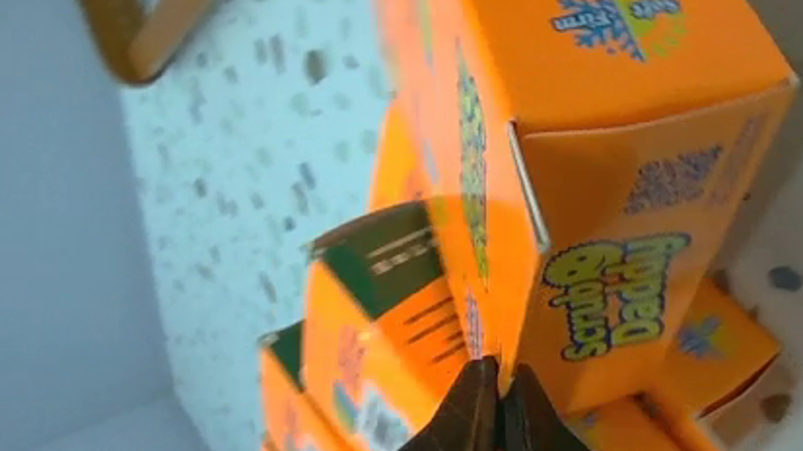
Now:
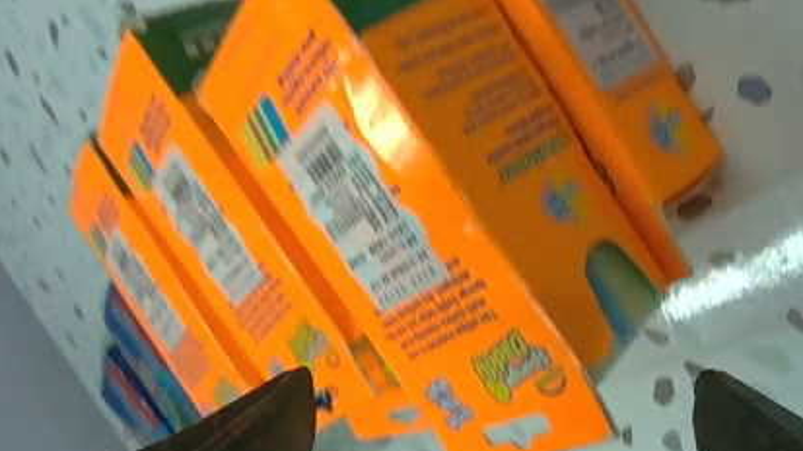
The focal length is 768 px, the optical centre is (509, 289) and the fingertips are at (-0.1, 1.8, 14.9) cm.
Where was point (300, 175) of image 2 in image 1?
[372, 441]
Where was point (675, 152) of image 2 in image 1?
[714, 357]
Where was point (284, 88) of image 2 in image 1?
[344, 370]
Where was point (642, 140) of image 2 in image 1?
[673, 354]
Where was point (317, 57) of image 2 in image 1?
[353, 343]
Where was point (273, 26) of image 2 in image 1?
[328, 322]
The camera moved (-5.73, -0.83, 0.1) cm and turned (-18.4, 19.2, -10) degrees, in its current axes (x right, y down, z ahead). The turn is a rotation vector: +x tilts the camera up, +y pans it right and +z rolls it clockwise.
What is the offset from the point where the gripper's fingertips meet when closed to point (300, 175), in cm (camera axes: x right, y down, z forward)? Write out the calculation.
In image 1: (372, 441)
Lens distortion: small
Corrected for the turn = (372, 441) rotated by (18.4, -19.2, 10) degrees = (73, 140)
Disparity in x = 73 - 300 = -227 px
Pixels from centre = 73 - 509 = -436 px
Depth = (focal length × move right - pixels from centre × move ahead) / disparity = (768 × (-5.73) - (-436) × 0.1) / (-227) = (-4400.64 - (-43.6)) / (-227) = -4357.04 / (-227) = 19.2 cm
Right of the camera = (x - centre x) × depth / focal length = (300 - 509) × 19.2 / 768 = -5.2 cm
Down from the camera = (y - centre y) × depth / focal length = (175 - 289) × 19.2 / 768 = -2.8 cm
Offset = (right, down, depth) - fingertips = (-5.2, -2.8, 19.2) - (-0.1, 1.8, 14.9) = (-5.1, -4.6, 4.3) cm
Would the fingertips close on that exact spot? no
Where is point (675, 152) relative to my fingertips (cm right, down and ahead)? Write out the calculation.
In image 1: (714, 357)
Lens distortion: small
Corrected for the turn = (714, 357) rotated by (18.4, -19.2, 10) degrees = (459, 120)
Disparity in x = 459 - 675 = -216 px
Pixels from centre = 459 - 509 = -50 px
Depth = (focal length × move right - pixels from centre × move ahead) / disparity = (768 × (-5.73) - (-50) × 0.1) / (-216) = (-4400.64 - (-5)) / (-216) = -4395.64 / (-216) = 20.4 cm
Right of the camera = (x - centre x) × depth / focal length = (675 - 509) × 20.4 / 768 = 4.4 cm
Down from the camera = (y - centre y) × depth / focal length = (152 - 289) × 20.4 / 768 = -3.6 cm
Offset = (right, down, depth) - fingertips = (4.4, -3.6, 20.4) - (-0.1, 1.8, 14.9) = (4.5, -5.4, 5.5) cm
Would the fingertips close on that exact spot? no
